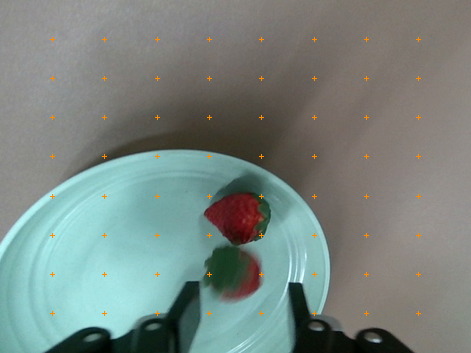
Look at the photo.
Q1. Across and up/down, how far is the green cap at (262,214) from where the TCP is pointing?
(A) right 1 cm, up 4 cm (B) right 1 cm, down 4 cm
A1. (A)

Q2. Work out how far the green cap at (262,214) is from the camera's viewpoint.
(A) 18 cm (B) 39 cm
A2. (A)

